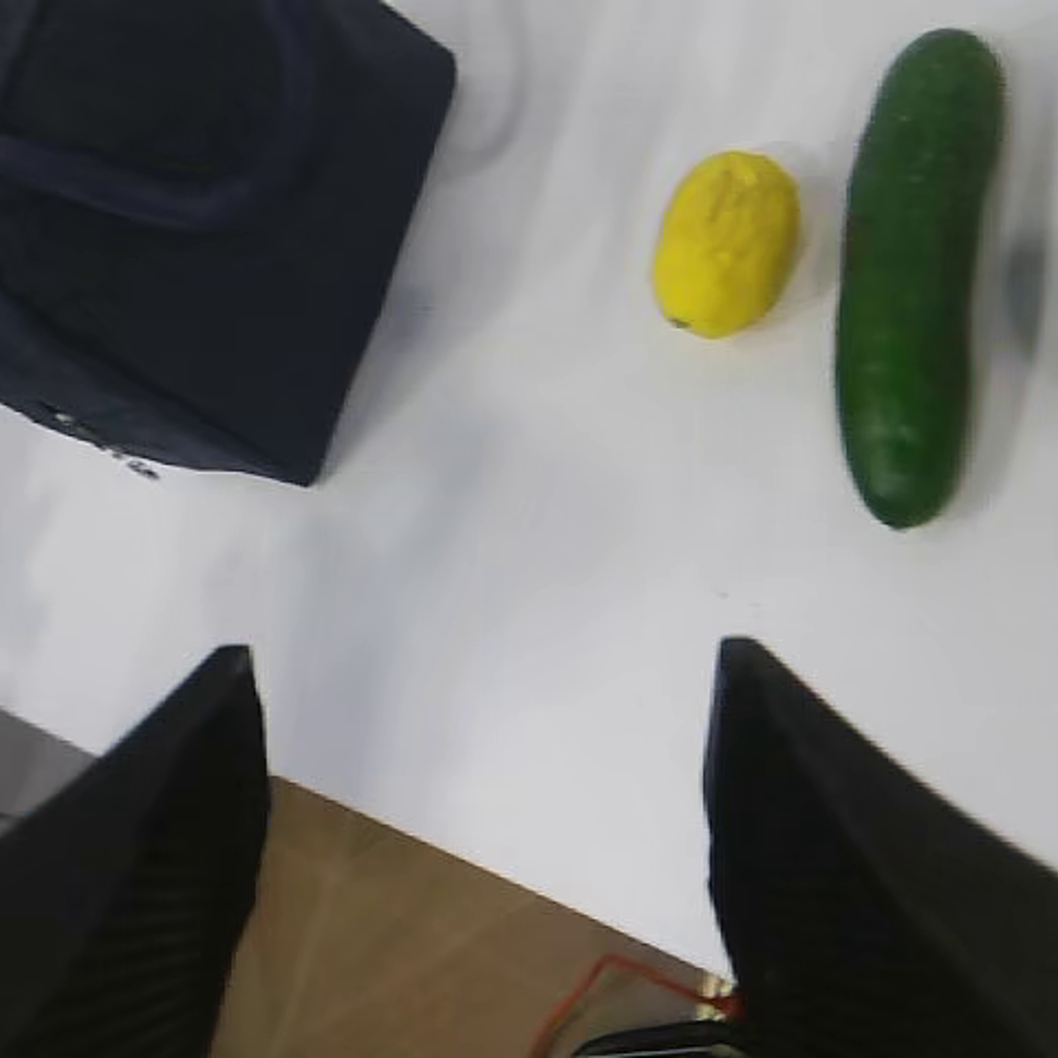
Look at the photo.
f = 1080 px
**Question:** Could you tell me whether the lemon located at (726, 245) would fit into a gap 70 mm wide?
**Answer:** Yes.

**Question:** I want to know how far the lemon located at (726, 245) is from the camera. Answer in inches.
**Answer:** 14.8

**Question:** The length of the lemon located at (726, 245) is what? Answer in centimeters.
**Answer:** 6.8

